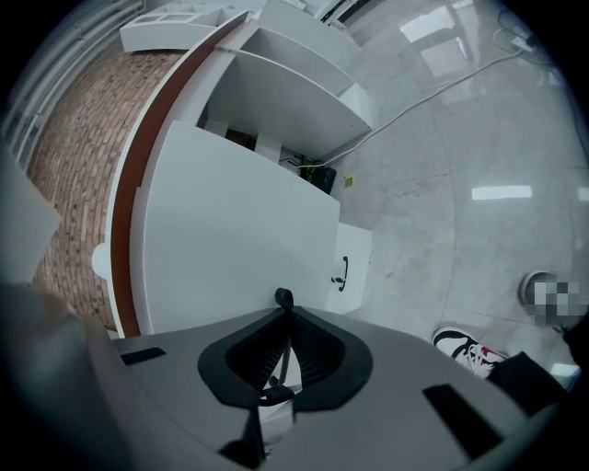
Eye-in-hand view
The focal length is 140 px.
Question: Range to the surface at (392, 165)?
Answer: approximately 46.9 cm

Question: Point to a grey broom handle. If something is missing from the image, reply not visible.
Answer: not visible

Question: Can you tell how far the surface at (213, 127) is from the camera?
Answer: approximately 57.4 cm

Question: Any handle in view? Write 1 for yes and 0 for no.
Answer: 1

